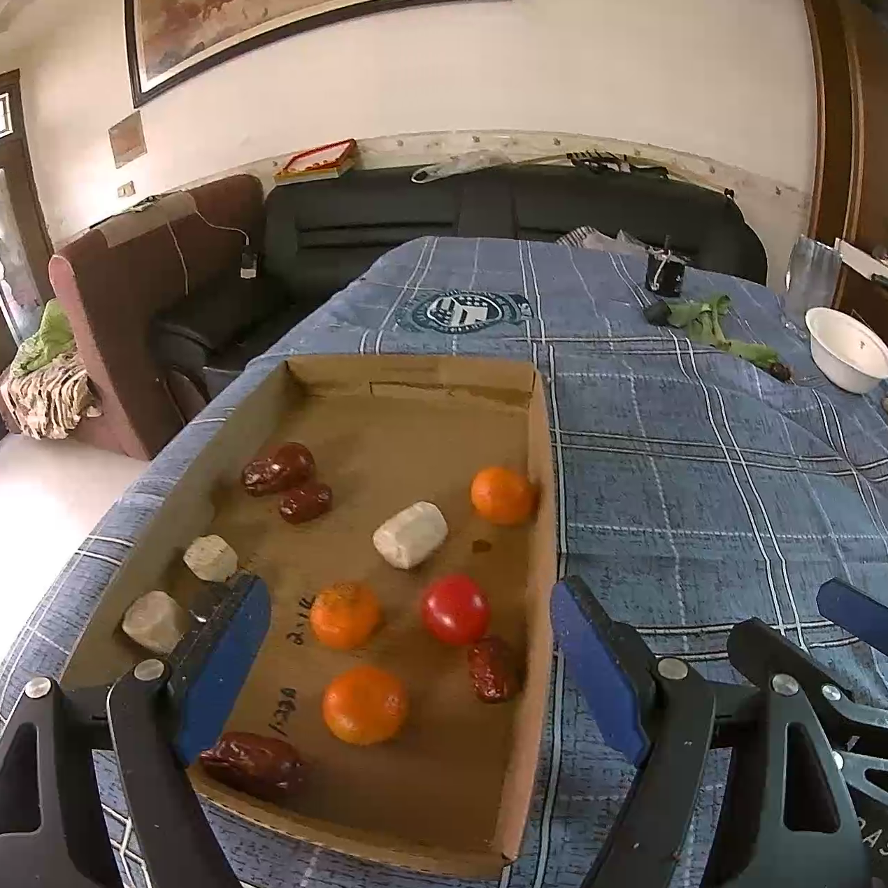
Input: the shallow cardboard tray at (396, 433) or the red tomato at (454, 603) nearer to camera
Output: Should be the red tomato.
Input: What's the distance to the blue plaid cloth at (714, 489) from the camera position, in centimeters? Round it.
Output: 24 cm from the camera.
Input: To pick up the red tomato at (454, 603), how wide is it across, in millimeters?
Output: Somewhere near 29 mm.
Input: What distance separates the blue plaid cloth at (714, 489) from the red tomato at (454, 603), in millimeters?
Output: About 206 mm apart.
